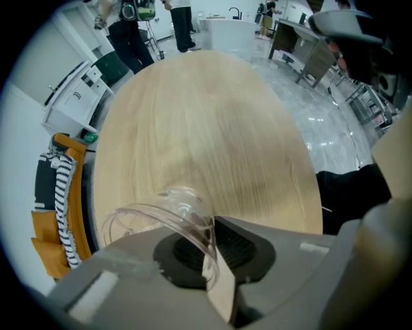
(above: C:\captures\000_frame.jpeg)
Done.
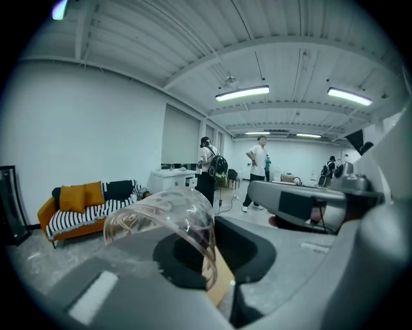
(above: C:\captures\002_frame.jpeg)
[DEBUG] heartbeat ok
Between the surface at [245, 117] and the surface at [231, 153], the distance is 2.239 metres.
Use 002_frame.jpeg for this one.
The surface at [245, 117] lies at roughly 3.317 metres from the camera.
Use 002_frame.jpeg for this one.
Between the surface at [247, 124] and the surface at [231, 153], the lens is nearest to the surface at [247, 124].
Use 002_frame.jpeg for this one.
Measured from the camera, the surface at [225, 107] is 2.850 metres away.
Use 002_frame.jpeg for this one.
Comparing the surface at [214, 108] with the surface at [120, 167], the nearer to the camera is the surface at [120, 167].
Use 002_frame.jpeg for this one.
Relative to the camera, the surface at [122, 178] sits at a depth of 1.458 metres.
